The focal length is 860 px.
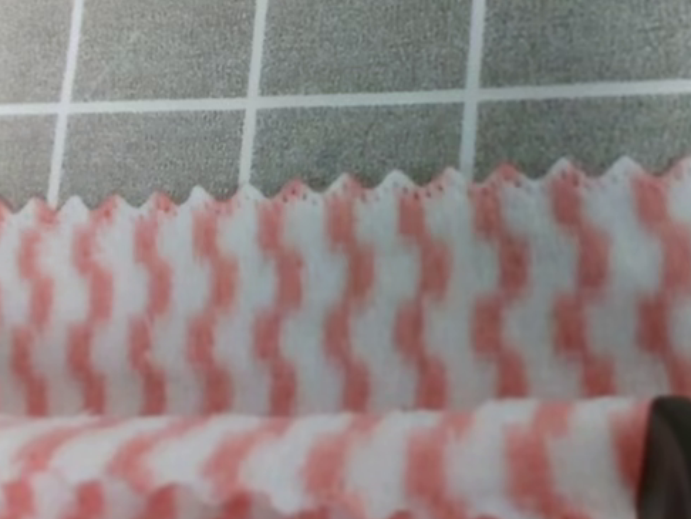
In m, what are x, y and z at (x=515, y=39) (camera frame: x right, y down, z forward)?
(0.033, -0.042, 0.167)

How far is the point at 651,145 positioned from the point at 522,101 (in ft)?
0.083

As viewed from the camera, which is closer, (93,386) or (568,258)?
(568,258)

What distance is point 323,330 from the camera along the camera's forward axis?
0.169m

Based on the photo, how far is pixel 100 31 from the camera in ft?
0.664

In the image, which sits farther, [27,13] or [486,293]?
[27,13]

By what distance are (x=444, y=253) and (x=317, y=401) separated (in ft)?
0.123

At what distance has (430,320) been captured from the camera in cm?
16.2

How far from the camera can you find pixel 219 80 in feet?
0.620

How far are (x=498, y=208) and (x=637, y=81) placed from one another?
0.110 ft

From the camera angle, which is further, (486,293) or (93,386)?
(93,386)

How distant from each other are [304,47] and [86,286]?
0.070 metres

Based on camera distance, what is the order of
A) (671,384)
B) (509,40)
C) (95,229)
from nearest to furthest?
(671,384) → (509,40) → (95,229)

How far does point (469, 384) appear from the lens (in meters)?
0.157

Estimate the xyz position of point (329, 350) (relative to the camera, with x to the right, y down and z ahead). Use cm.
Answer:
(-0.3, 1.8, 16.8)

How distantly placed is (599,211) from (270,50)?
0.254 feet

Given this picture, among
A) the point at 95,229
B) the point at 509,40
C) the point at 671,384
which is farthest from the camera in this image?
the point at 95,229

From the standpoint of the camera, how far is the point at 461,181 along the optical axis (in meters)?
0.165

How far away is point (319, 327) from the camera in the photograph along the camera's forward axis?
169 mm

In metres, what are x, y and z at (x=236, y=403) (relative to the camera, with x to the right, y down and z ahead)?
(-0.022, 0.029, 0.172)

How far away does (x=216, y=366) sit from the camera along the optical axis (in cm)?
17.5

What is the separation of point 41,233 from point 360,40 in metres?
0.083

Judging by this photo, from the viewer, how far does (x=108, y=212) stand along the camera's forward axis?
0.628ft
